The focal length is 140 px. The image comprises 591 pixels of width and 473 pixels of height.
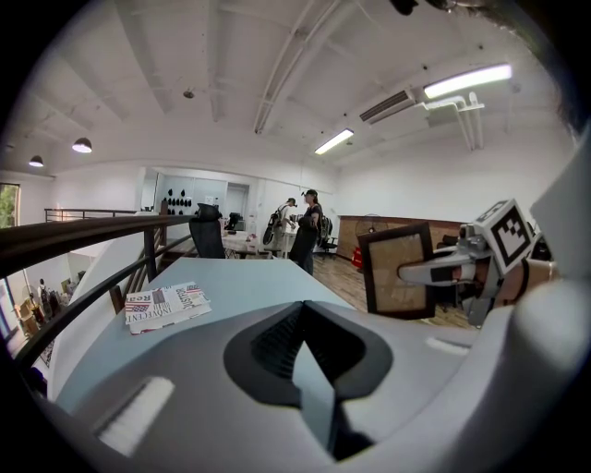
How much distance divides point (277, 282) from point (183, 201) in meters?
5.182

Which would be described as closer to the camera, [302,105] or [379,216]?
[302,105]

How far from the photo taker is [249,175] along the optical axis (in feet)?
11.015

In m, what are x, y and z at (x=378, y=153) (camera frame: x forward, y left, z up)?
(3.021, -2.083, 2.062)

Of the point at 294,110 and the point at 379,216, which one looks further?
the point at 379,216

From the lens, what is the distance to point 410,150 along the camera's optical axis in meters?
2.263

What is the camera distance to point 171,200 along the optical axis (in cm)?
370.0

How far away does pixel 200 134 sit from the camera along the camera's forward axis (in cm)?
261.2

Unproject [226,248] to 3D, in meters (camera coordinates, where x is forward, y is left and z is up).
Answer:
(1.737, 0.953, -0.212)

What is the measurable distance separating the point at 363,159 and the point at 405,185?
5.020 feet

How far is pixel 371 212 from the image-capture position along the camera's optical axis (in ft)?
10.740

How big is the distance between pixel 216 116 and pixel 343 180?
4002 millimetres

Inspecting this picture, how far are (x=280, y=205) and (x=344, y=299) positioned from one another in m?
2.903

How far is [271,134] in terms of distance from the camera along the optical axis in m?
3.371

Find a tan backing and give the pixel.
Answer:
(399, 269)

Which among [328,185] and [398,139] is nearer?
[398,139]

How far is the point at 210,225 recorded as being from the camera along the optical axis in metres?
1.238

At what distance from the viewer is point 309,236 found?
5.348 ft
